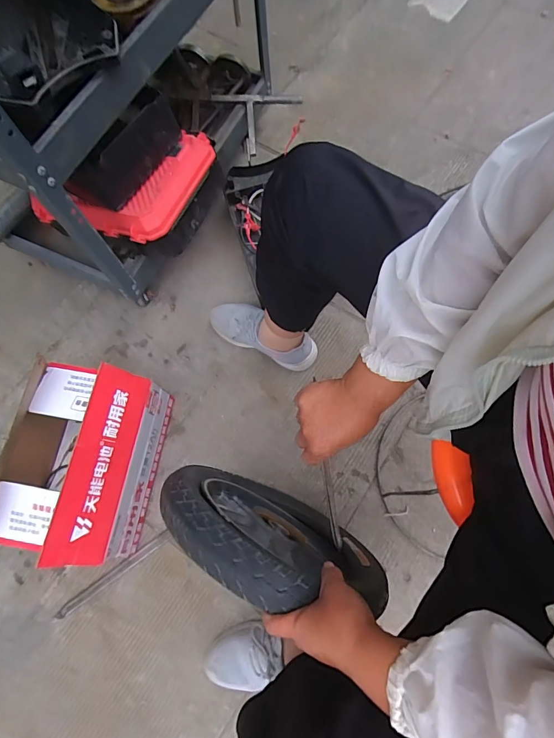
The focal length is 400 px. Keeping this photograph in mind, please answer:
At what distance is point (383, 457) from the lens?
2.607ft

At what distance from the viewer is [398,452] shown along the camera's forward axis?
794 millimetres

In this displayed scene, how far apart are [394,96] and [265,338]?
34.38 inches

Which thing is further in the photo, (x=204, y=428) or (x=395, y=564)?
(x=204, y=428)

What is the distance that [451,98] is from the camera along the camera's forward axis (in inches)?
44.18

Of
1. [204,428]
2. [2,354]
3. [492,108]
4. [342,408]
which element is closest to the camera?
[342,408]

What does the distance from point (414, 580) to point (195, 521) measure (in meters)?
0.485

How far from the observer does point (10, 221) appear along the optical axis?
870 mm

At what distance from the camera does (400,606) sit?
720 mm

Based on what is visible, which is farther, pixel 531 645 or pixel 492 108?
pixel 492 108

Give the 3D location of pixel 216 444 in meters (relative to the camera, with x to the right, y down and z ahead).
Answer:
(-0.123, 0.157, 0.838)

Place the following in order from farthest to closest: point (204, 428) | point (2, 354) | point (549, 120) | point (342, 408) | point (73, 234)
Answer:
point (2, 354) > point (204, 428) > point (73, 234) > point (342, 408) > point (549, 120)

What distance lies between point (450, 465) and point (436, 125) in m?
1.005

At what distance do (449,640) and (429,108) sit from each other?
1289mm

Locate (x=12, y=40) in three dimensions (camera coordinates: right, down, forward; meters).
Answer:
(-0.397, -0.497, 0.620)

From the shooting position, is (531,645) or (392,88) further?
(392,88)

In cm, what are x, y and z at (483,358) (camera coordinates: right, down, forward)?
(15.2, -0.8, 28.3)

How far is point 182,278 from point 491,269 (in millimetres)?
782

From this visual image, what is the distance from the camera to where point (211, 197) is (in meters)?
0.842

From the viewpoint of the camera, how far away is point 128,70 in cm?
59.4

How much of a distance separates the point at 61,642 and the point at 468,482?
768 millimetres

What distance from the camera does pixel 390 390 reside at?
39.1cm

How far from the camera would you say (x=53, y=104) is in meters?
0.570
